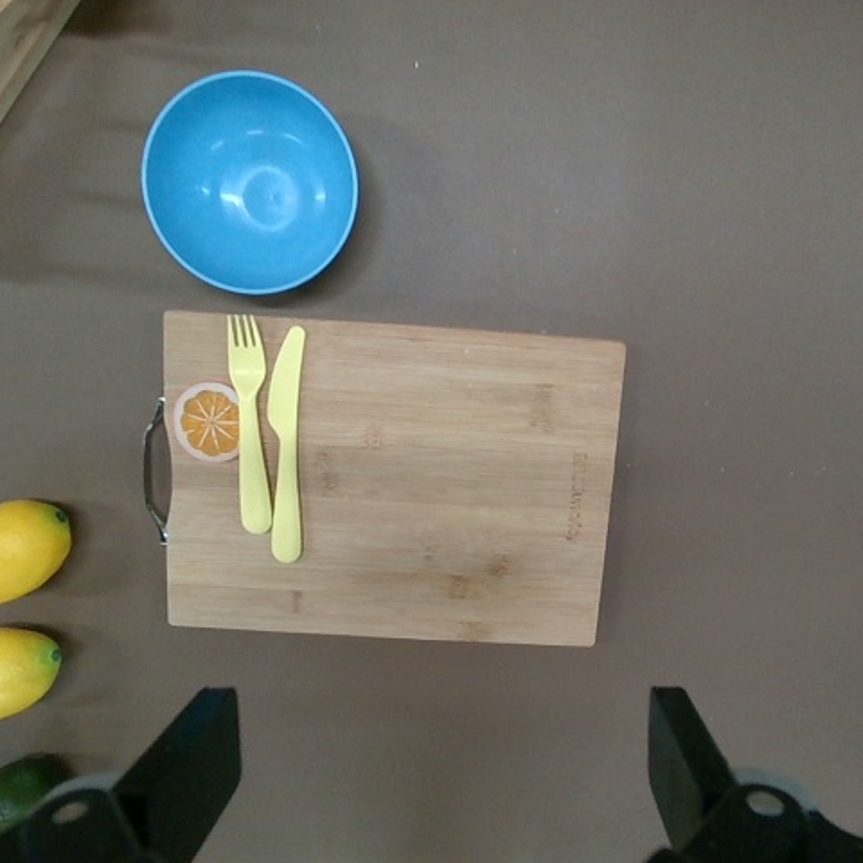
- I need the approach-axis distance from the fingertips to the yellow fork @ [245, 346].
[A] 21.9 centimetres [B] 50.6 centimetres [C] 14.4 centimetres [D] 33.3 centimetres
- D
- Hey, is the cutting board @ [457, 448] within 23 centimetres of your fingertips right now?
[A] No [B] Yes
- A
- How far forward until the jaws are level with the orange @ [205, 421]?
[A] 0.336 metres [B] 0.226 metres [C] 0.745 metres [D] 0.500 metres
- A
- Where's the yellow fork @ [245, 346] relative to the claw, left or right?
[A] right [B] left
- B
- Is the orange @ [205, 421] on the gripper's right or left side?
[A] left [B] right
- A
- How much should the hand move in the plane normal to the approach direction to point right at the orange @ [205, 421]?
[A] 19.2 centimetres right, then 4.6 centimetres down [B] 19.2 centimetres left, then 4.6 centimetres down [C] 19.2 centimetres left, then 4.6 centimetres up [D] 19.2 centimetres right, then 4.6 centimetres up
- C
